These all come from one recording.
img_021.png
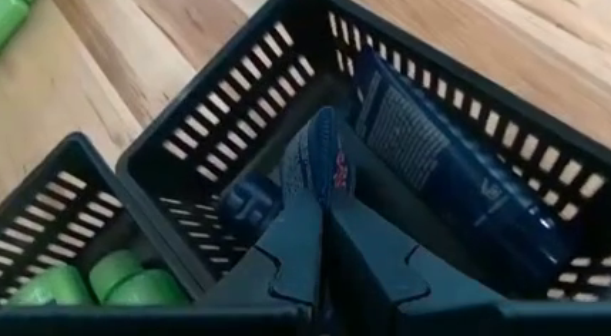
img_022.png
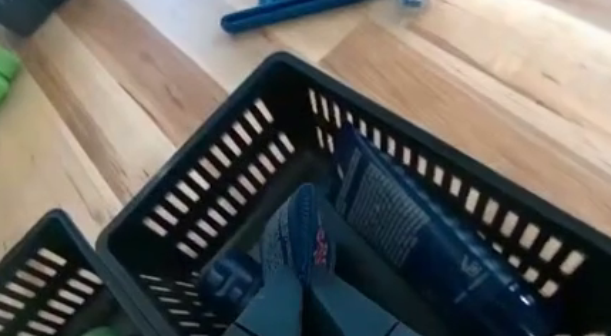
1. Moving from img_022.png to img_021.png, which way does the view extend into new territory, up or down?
down
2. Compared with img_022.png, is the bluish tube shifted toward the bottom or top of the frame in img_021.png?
top
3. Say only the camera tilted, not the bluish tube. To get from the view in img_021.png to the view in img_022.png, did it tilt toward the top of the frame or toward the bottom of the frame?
toward the top of the frame
